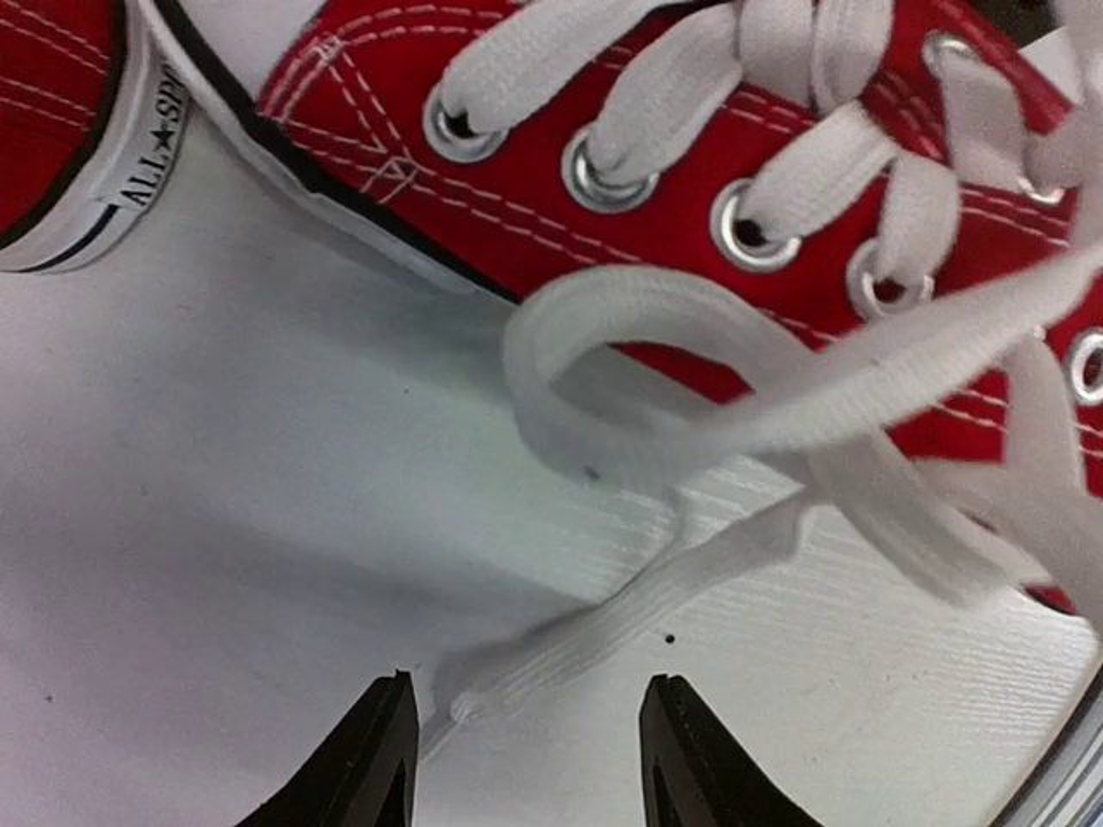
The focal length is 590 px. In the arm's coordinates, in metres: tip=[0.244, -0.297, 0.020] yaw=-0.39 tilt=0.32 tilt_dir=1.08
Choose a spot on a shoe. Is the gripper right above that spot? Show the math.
Shoe: pixel (93, 107)
Where the gripper would land: (535, 638)
Offset right in the image ≈ -0.071 m
Offset up in the image ≈ 0.103 m
Image right, in the arm's axes = (cos(yaw), sin(yaw)) = (cos(-0.39), sin(-0.39)) = (0.925, -0.380)
Image up, in the arm's axes = (-sin(yaw), cos(yaw)) = (0.380, 0.925)
Move = offset right × image right + offset up × image up = -0.071 × (0.925, -0.380) + 0.103 × (0.380, 0.925) = (-0.027, 0.122) m
Target = tip + move = (0.244, -0.297) + (-0.027, 0.122) = (0.217, -0.175) m
Distance to move = √((-0.027)² + 0.122²) = 0.125 m
Lined up (within 0.02 m)? 0.125 ≥ 0.02, so no
